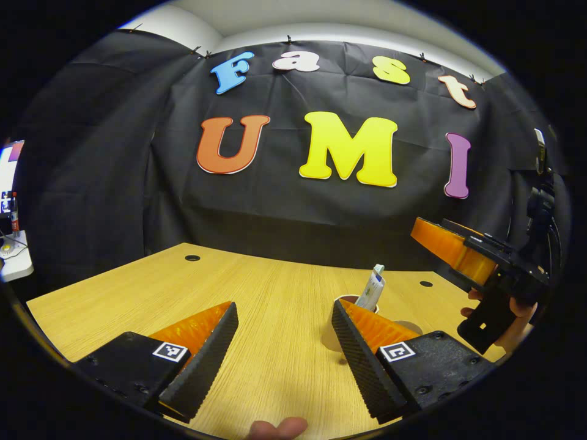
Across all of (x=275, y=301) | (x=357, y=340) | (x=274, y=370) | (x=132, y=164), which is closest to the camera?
(x=357, y=340)

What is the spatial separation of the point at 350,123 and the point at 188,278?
0.783 metres

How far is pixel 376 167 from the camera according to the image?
635 mm

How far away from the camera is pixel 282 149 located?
26.34 inches

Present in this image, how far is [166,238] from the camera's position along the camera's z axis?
0.706 m

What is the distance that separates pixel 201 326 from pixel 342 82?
36.84 inches

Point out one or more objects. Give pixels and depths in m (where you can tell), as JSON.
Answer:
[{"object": "cup", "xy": [350, 299]}, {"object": "desk", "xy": [144, 287], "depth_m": 0.329}, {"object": "toothpaste", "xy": [373, 286], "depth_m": 0.233}]

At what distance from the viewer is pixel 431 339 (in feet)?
0.202

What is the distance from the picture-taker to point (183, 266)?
1.617 ft

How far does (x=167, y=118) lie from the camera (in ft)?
2.055

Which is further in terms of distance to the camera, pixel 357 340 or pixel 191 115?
pixel 191 115

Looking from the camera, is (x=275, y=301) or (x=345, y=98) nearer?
(x=275, y=301)

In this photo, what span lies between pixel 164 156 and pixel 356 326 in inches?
34.48

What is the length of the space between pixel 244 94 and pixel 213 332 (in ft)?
3.036

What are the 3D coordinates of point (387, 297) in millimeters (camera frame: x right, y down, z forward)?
(252, 231, 438)

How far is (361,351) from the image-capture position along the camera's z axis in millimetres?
75

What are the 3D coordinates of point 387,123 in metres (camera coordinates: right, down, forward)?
(0.364, -0.427, 0.607)

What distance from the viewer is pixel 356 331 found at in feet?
0.306
